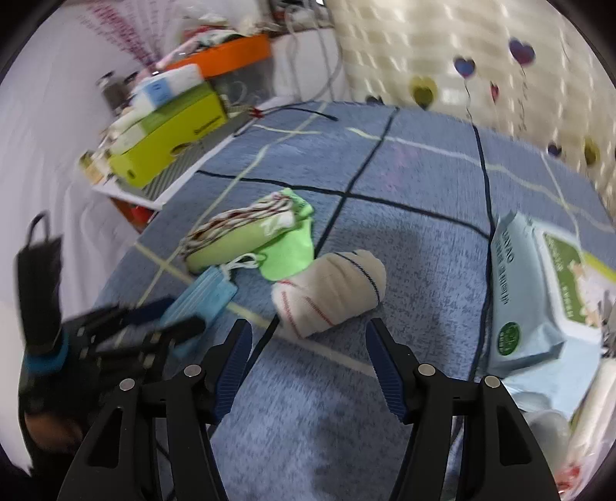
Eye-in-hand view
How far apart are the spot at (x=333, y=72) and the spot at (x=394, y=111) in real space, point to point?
That's roughly 24.8 cm.
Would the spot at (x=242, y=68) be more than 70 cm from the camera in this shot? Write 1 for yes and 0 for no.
0
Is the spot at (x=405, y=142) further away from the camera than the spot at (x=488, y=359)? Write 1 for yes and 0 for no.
1
